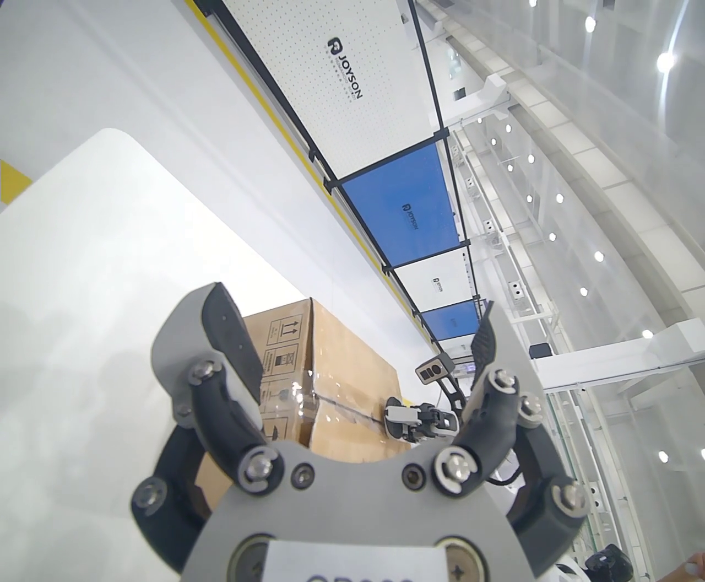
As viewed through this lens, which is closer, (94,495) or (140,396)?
(94,495)

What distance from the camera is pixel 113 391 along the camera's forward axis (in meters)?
0.248

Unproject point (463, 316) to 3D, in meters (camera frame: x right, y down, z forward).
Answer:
(1.891, 0.451, 4.724)

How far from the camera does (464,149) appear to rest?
645.7cm

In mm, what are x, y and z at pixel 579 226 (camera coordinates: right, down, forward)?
(4652, -1379, 5342)

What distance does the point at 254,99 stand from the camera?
172.1 cm

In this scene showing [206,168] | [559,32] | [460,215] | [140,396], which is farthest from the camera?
[559,32]

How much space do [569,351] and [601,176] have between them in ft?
12.181

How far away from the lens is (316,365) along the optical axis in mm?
283

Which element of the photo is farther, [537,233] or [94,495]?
[537,233]

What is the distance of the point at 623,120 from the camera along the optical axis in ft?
12.418

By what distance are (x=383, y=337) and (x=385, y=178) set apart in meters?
1.651

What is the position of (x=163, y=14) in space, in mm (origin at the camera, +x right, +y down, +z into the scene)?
(-964, -1363, 1148)

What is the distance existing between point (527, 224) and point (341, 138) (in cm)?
616.8

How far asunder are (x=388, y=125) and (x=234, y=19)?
1.216 m

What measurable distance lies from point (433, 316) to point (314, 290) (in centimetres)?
331.4

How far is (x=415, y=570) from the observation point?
0.042m

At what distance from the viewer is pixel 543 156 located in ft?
17.952

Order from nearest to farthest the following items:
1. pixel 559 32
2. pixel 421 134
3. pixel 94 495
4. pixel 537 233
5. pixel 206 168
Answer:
1. pixel 94 495
2. pixel 206 168
3. pixel 421 134
4. pixel 559 32
5. pixel 537 233

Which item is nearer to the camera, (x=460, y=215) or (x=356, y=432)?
(x=356, y=432)

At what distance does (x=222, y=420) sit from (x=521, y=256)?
7.702 meters

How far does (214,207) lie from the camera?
1.226 m

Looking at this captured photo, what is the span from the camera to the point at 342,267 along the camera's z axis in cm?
240.4
